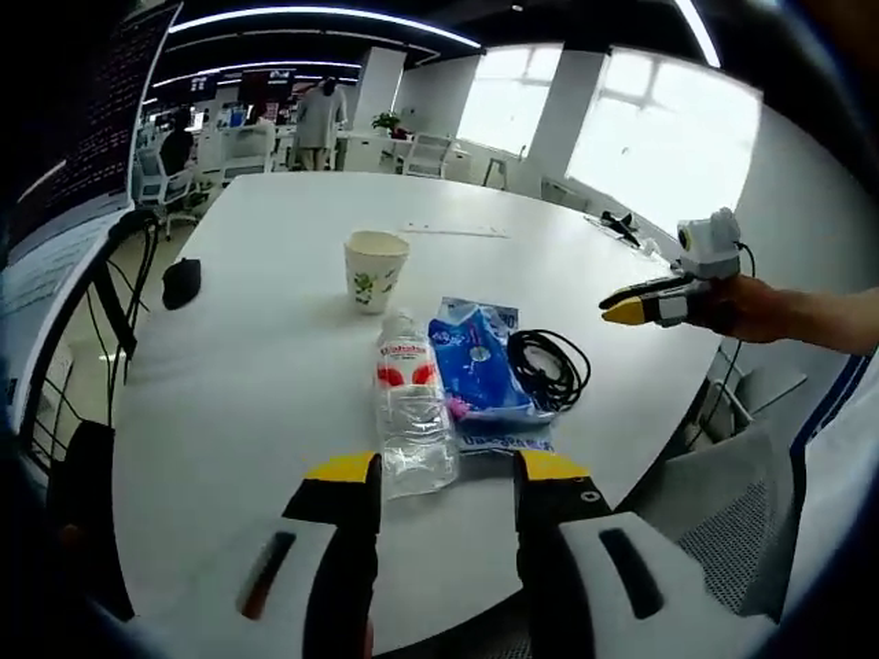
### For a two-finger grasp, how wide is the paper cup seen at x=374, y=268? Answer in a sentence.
The paper cup seen at x=374, y=268 is approximately 6.0 centimetres in width.

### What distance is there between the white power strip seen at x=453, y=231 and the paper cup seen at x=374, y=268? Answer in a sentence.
The distance of the white power strip seen at x=453, y=231 from the paper cup seen at x=374, y=268 is about 38.2 centimetres.

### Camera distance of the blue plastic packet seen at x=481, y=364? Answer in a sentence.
Measured from the camera, the blue plastic packet seen at x=481, y=364 is 28.0 centimetres away.

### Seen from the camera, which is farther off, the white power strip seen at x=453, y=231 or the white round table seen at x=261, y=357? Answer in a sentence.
Looking at the white power strip seen at x=453, y=231 and the white round table seen at x=261, y=357, the one further back is the white power strip.

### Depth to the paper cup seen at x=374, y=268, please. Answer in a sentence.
The depth of the paper cup seen at x=374, y=268 is 29.2 centimetres.

